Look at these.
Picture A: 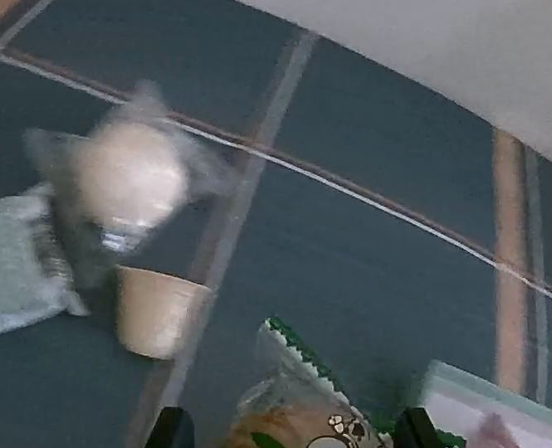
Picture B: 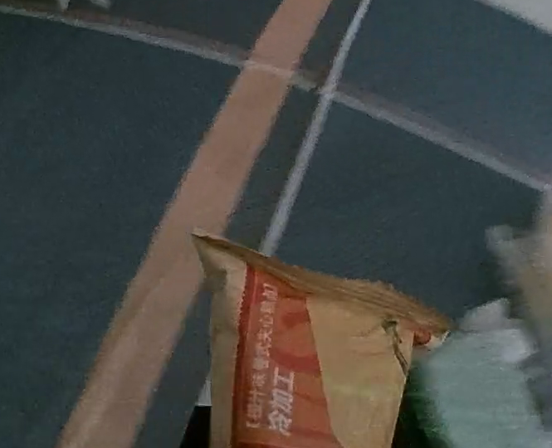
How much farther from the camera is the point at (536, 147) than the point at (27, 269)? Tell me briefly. That's about 7.1 centimeters.
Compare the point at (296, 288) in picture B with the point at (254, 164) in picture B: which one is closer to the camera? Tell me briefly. The point at (296, 288) in picture B is in front.
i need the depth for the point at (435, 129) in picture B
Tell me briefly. Around 25.3 centimeters.
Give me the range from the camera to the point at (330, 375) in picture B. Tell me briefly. Around 8.9 centimeters.
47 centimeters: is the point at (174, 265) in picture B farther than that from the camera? No
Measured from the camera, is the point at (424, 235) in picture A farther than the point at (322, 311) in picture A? Yes
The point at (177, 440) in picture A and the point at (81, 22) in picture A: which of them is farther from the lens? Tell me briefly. The point at (81, 22) in picture A is farther.
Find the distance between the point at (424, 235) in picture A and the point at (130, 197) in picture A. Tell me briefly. Roughly 19.6 centimeters in a straight line.
